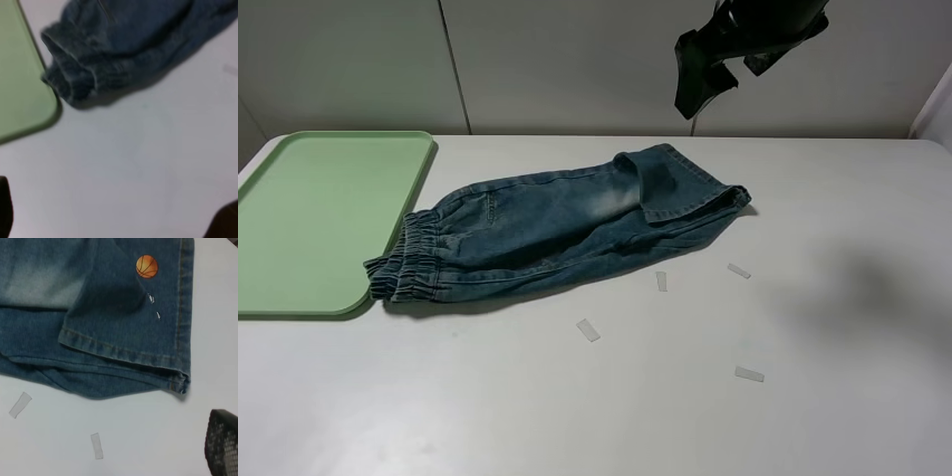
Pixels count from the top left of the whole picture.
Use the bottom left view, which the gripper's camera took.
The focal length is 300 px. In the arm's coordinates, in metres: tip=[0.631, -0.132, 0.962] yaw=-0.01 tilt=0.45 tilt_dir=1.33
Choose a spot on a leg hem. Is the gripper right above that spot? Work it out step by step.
Leg hem: pixel (121, 354)
Where the gripper would land: (63, 395)
Gap right in the picture ≈ 0.062 m
Gap up in the picture ≈ 0.044 m
Picture right, in the arm's axes = (cos(yaw), sin(yaw)) = (cos(-0.01), sin(-0.01)) = (1.000, -0.010)
Picture up, in the arm's axes = (-sin(yaw), cos(yaw)) = (0.010, 1.000)
Move = gap right · picture right + gap up · picture up = 0.062 · (1.000, -0.010) + 0.044 · (0.010, 1.000) = (0.062, 0.043) m
Target = tip + move = (0.631, -0.132) + (0.062, 0.043) = (0.693, -0.089) m
Distance to move = √(0.062² + 0.043²) = 0.075 m
Lined up (within 0.02 m)? 0.075 ≥ 0.02, so no
